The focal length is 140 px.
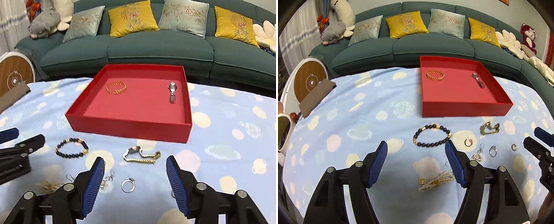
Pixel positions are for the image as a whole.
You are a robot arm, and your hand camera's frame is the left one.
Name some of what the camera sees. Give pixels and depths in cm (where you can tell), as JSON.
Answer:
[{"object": "red tray", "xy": [132, 127], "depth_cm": 24.7}, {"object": "white sheer curtain", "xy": [0, 16]}, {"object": "silver ring", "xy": [128, 185]}, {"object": "long teal sofa", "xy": [158, 48], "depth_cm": 84.2}, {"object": "spotted blue cloth", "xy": [252, 133], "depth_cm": 24.7}]

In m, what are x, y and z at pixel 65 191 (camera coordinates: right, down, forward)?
(-0.040, 0.044, 0.065)

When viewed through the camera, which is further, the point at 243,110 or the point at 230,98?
the point at 230,98

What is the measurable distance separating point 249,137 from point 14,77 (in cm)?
144.9

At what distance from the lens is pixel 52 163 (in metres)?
0.233

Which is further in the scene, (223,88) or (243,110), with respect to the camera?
(223,88)

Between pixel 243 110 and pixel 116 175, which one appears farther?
pixel 243 110

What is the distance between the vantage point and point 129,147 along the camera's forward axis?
0.831 ft

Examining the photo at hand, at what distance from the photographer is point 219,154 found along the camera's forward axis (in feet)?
0.732

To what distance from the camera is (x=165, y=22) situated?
1079mm

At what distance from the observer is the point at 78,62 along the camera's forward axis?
97.7cm

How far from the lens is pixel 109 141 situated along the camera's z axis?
26.6cm

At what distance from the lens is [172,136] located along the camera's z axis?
24.3 centimetres

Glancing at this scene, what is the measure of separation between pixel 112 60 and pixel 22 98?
0.642m

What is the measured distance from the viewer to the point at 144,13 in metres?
1.076

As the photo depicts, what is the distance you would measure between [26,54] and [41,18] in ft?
1.234

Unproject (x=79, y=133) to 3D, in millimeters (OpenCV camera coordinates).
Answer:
(-125, 44, 290)

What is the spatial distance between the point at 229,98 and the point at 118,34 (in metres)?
1.065
